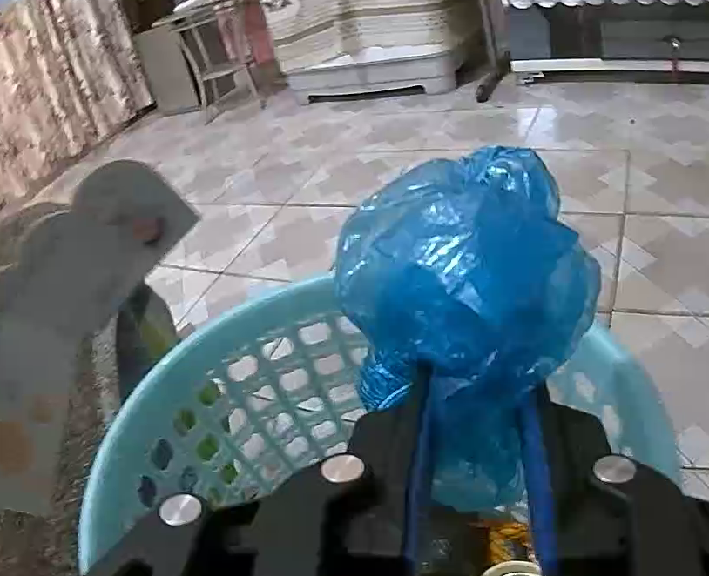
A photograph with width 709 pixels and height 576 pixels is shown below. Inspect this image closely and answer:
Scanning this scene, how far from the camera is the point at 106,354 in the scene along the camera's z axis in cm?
36.6

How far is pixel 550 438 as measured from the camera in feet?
0.276

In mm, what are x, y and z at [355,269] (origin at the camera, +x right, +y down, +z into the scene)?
(0, -4, 118)

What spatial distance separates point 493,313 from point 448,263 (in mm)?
13

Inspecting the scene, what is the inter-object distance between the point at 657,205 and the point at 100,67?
9.116 feet

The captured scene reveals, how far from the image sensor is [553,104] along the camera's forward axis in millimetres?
1551

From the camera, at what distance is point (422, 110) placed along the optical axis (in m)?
1.770

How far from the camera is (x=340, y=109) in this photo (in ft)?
6.580

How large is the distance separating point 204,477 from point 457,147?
1.355 meters

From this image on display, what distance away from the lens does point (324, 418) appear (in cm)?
33.3

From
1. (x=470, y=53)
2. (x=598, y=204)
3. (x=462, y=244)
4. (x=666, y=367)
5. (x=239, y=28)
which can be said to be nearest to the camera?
(x=462, y=244)

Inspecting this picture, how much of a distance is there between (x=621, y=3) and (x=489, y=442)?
5.825 feet

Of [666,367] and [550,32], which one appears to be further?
[550,32]

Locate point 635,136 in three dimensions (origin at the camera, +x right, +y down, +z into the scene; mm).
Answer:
(756, -411, 1275)

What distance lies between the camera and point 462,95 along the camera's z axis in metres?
1.792

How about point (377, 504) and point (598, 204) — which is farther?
point (598, 204)

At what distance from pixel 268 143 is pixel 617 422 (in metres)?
1.878

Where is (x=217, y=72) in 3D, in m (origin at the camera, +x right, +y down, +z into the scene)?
(-0.732, -1.045, 2.497)

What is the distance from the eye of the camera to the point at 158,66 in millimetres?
2596

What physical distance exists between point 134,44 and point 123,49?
9.0cm

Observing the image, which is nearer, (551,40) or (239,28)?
(551,40)

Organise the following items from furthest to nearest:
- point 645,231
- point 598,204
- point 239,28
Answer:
1. point 239,28
2. point 598,204
3. point 645,231

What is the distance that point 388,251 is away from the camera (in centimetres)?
11.0
